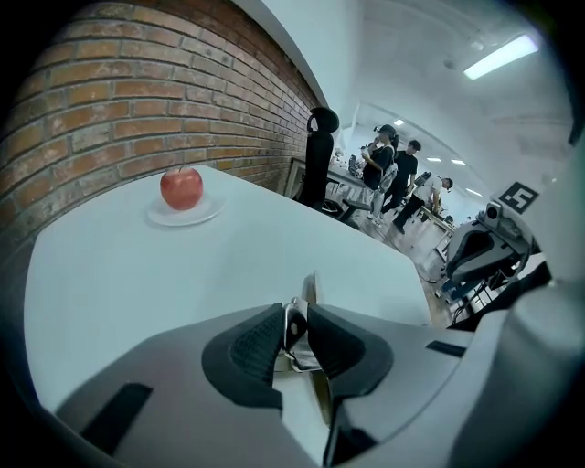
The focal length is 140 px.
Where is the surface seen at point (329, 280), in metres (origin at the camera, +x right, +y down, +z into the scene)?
(0.053, 0.068, 0.197)

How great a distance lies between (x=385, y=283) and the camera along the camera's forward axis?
0.219 m

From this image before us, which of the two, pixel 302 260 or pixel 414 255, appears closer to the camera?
pixel 302 260

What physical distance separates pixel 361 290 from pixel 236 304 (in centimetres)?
17.9

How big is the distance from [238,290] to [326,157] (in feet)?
3.006

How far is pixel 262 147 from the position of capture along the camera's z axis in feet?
2.799

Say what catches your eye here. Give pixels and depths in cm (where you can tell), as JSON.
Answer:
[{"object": "metal handle", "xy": [293, 323]}, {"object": "small white plate", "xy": [182, 213], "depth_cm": 21.6}]

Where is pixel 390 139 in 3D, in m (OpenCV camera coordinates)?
(1.317, -1.304, 1.429)

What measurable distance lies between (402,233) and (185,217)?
3.686 metres

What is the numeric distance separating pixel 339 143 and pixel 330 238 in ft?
10.304

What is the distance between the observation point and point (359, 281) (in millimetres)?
211

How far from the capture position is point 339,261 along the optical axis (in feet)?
0.775

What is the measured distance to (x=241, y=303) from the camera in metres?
0.137

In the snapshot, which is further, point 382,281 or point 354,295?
point 382,281

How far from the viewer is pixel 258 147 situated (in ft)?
2.663

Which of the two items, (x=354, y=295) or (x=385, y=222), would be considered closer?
(x=354, y=295)

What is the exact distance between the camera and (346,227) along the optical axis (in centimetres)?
35.2

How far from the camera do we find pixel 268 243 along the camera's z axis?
0.735ft
